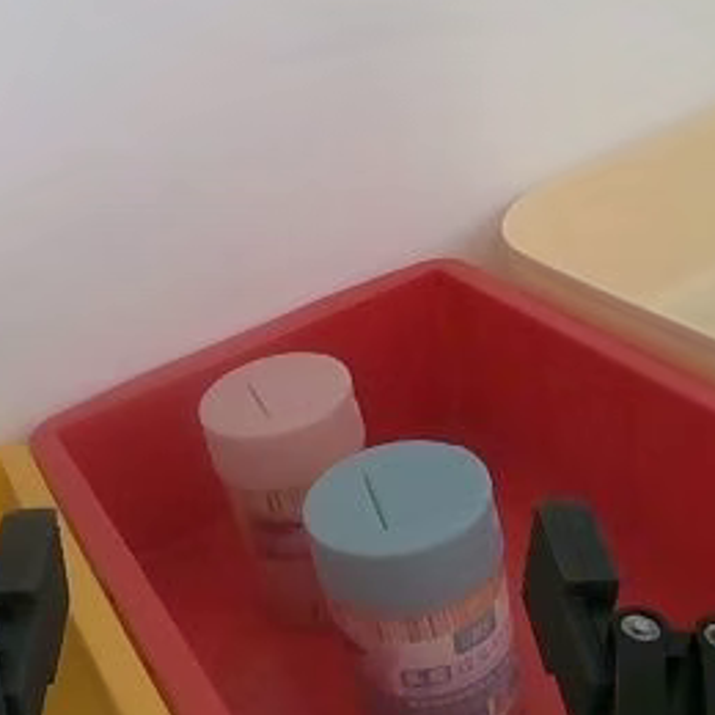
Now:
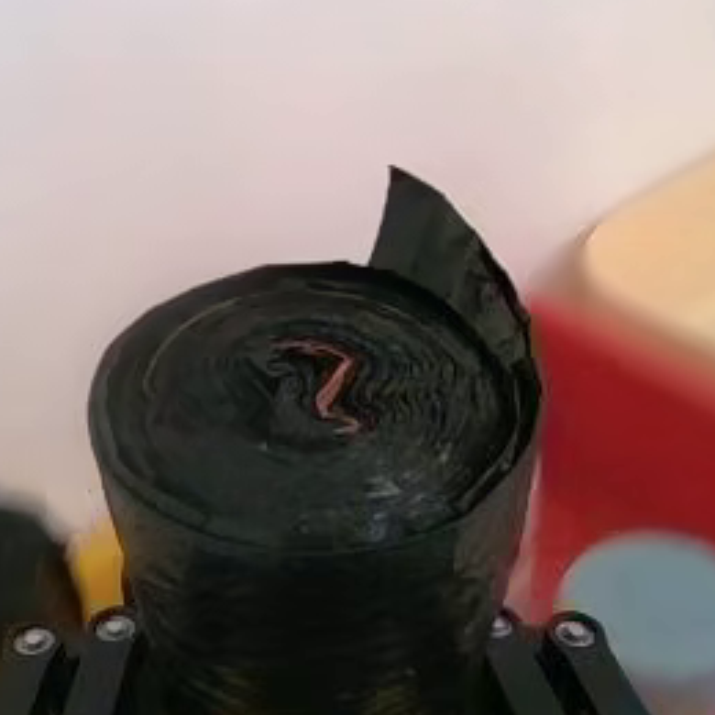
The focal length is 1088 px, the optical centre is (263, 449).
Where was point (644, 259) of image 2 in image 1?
[582, 234]
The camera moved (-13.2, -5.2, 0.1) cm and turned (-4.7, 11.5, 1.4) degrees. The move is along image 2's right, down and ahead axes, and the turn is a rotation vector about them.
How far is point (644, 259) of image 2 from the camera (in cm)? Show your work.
In image 1: (582, 234)
Lens distortion: small
Without the rotation = (582, 234) rotated by (4.7, -11.5, -1.4) degrees = (353, 144)
Disparity in x = 353 - 644 = -291 px
Pixels from centre = 353 - 263 = 90 px
Depth = (focal length * move right - pixels from centre * move ahead) / disparity = (1088 * (-13.2) - 90 * 0.1) / (-291) = (-14361.6 - 9) / (-291) = -14370.6 / (-291) = 49.4 cm
